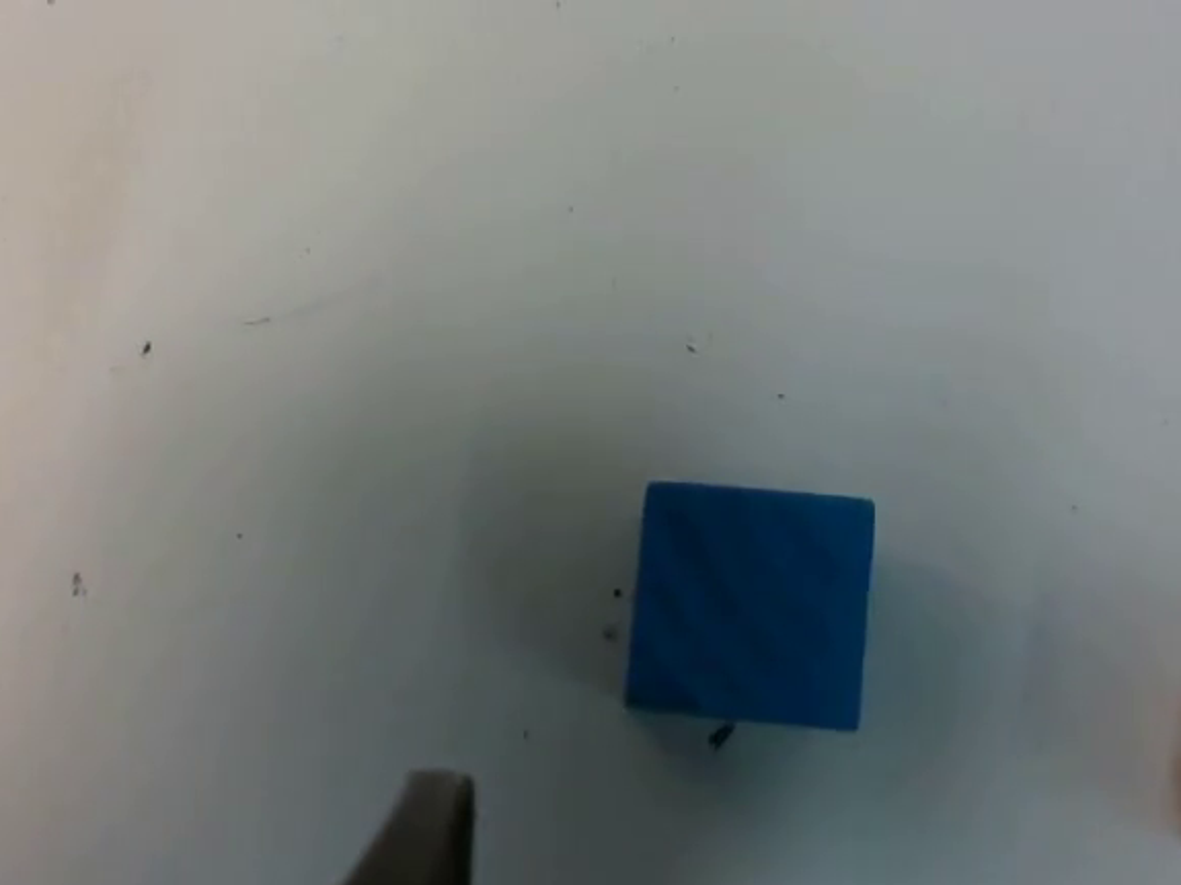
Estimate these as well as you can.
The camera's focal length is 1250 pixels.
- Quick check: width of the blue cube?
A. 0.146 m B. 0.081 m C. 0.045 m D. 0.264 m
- C
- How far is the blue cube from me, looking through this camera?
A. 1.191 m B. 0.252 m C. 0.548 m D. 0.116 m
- B
